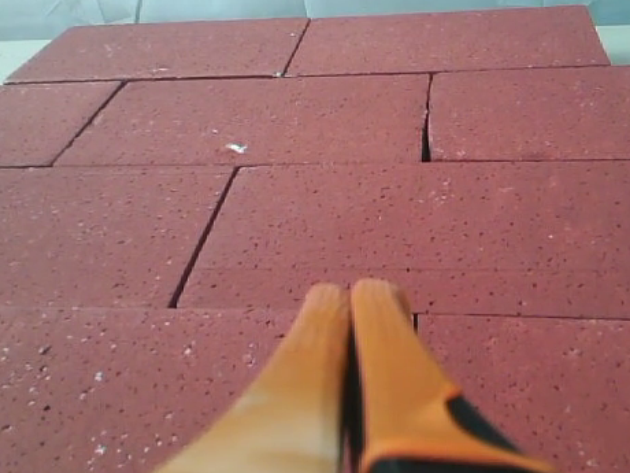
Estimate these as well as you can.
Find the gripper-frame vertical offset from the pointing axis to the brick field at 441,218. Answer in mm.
You'd move 80 mm down.
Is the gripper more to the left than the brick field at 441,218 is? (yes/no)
yes
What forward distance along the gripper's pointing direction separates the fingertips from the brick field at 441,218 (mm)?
About 212 mm along the axis.
